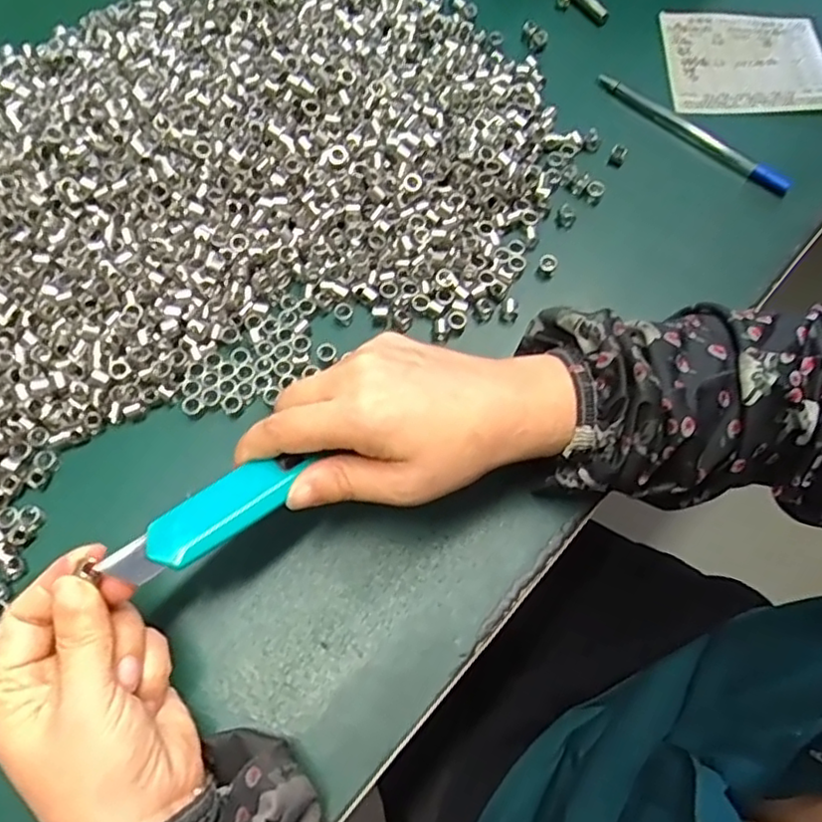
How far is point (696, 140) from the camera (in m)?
0.417
